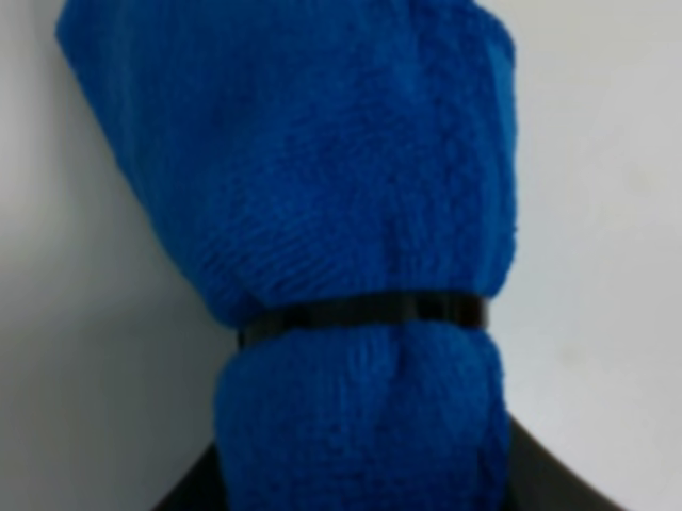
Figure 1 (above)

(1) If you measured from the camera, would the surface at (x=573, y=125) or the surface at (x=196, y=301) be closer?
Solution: the surface at (x=196, y=301)
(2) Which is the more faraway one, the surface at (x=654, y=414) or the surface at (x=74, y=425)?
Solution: the surface at (x=654, y=414)
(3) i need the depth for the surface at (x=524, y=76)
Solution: 17.3 centimetres
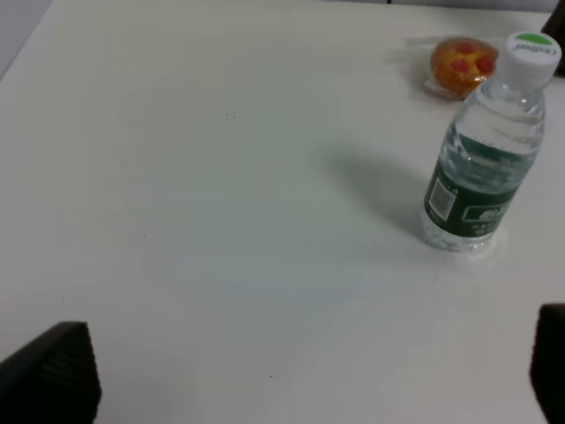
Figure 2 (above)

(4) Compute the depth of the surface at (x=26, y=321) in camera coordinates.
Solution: 38.7 centimetres
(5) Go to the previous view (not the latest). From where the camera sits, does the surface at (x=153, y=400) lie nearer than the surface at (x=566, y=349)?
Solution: yes
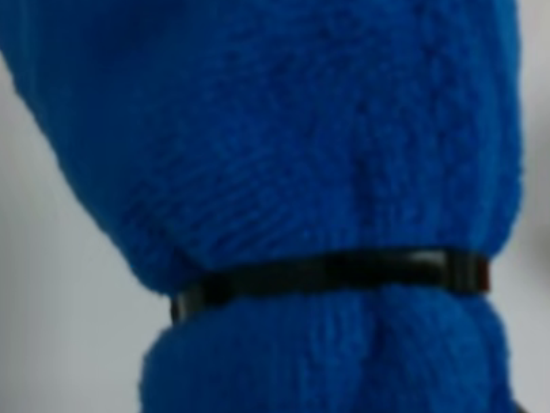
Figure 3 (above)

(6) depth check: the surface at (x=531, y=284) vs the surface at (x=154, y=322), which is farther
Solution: the surface at (x=531, y=284)
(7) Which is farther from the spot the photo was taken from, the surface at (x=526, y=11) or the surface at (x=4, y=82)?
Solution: the surface at (x=526, y=11)
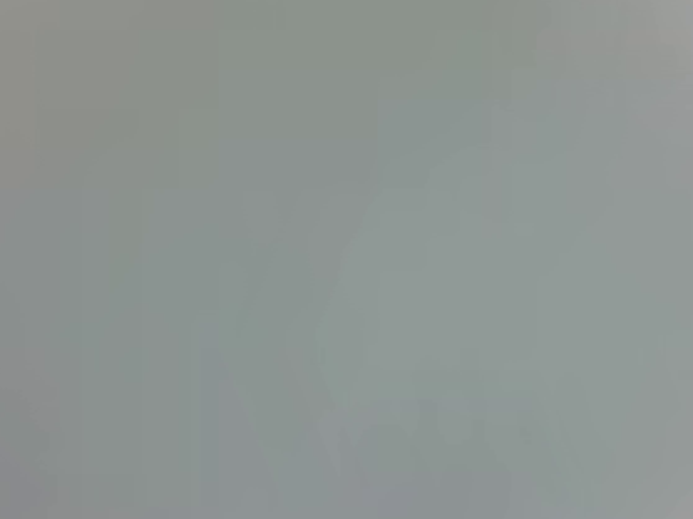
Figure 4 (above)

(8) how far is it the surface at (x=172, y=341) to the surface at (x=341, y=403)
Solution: 5.8 centimetres
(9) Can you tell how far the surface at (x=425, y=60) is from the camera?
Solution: 55.0 centimetres
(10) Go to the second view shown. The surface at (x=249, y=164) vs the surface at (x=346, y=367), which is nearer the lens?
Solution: the surface at (x=346, y=367)
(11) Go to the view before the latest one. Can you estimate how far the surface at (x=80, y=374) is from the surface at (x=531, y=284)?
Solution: 15.7 centimetres
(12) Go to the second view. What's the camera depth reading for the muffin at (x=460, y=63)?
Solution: 50.6 centimetres
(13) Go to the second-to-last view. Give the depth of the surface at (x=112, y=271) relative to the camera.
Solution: 23.0 centimetres
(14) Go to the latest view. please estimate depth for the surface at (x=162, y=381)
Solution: 48.0 centimetres
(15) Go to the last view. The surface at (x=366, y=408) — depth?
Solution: 48.7 centimetres
